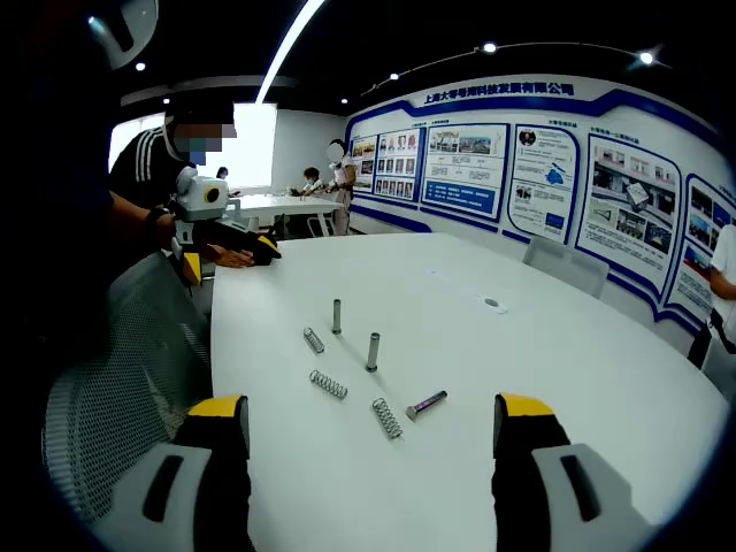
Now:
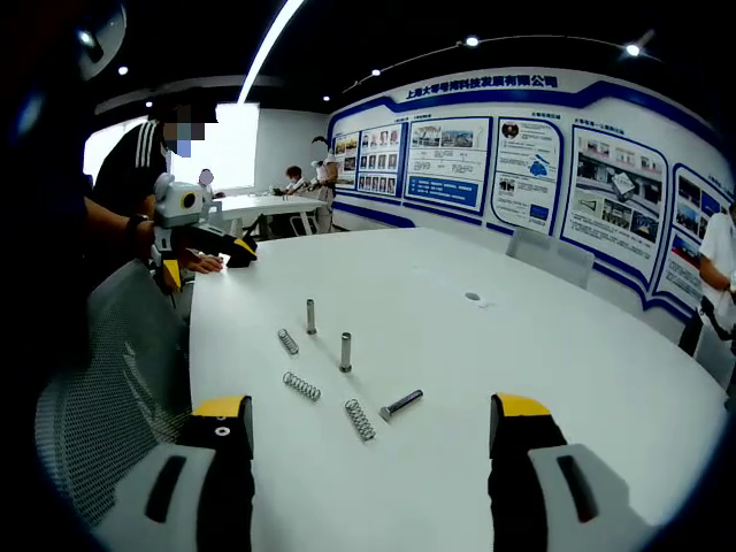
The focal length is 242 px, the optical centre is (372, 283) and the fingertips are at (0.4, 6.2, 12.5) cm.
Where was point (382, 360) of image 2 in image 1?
[406, 361]
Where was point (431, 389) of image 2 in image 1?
[453, 389]
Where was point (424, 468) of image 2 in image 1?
[448, 466]
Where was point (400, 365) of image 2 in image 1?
[424, 365]
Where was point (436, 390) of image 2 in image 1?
[458, 389]
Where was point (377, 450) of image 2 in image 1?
[403, 448]
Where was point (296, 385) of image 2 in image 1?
[322, 383]
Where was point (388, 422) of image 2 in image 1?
[413, 421]
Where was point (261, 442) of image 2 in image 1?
[280, 439]
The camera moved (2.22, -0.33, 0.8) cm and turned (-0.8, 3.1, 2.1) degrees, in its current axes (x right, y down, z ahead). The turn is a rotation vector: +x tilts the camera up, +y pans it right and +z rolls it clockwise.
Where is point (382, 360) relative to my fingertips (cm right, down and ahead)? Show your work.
Match in image 1: (406, 361)
Lens distortion: too large to triangulate
Depth ≈ 34.0 cm
Right of the camera ≈ 1.5 cm
Down from the camera ≈ 11.2 cm
Offset = (right, down, depth) - fingertips = (1.5, 11.2, 34.0) - (0.4, 6.2, 12.5) = (1.1, 5.0, 21.5) cm
Between the fingers? no
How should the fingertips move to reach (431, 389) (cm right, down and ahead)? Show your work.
Match in image 1: (453, 389)
Lens distortion: too large to triangulate
Depth ≈ 29.0 cm
Right of the camera ≈ 7.7 cm
Down from the camera ≈ 14.0 cm
Offset = (right, down, depth) - fingertips = (7.7, 14.0, 29.0) - (0.4, 6.2, 12.5) = (7.3, 7.8, 16.5) cm
Between the fingers? no
